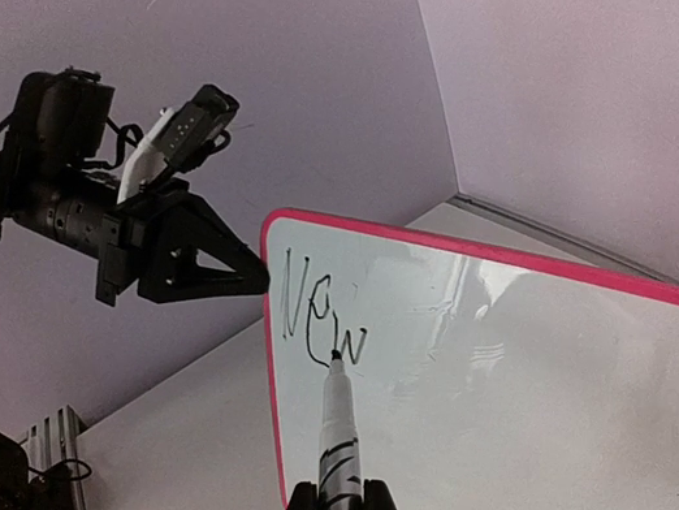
Find the distance between the surface at (138, 232) and the camera. Answer in a sentence. The picture puts the surface at (138, 232) at a depth of 250 mm.
Which object has the greater depth, the surface at (327, 413) or the surface at (498, 89)? Answer in a sentence. Depth comparison of the surface at (327, 413) and the surface at (498, 89): the farther is the surface at (498, 89).
Now determine: the surface at (281, 39) or the surface at (293, 377), which is farther from the camera? Answer in a sentence. Of the surface at (281, 39) and the surface at (293, 377), the one farther from the camera is the surface at (281, 39).
depth of the surface at (130, 441)
Answer in a sentence. Relative to the camera, the surface at (130, 441) sits at a depth of 510 mm.
Tell me the distance between the camera and the surface at (206, 426). Answer in a sentence. In this image, the depth of the surface at (206, 426) is roughly 502 mm.
How distant is the surface at (130, 441) from the surface at (293, 377)? Answer in a sentence. The surface at (130, 441) lies at a distance from the surface at (293, 377) of about 358 mm.
